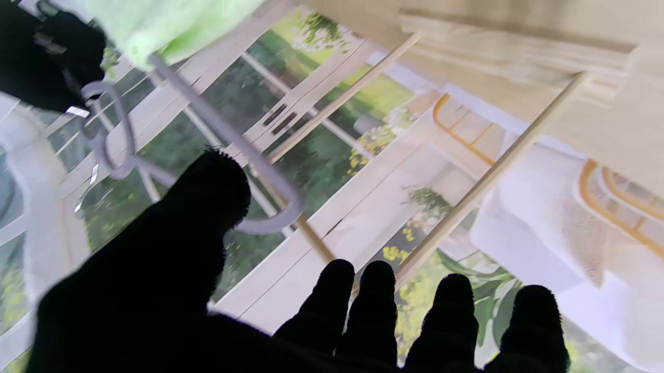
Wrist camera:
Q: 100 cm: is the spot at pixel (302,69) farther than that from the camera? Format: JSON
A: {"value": false}
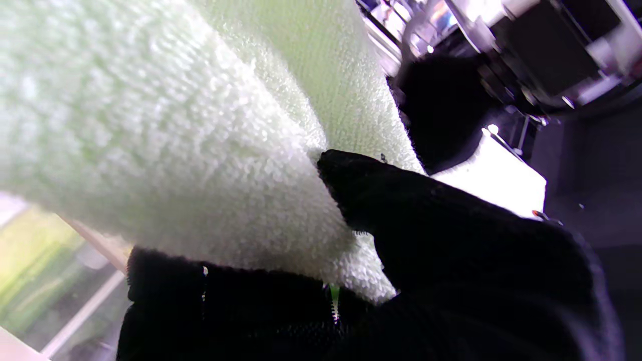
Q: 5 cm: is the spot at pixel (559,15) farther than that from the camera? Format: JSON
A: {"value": true}
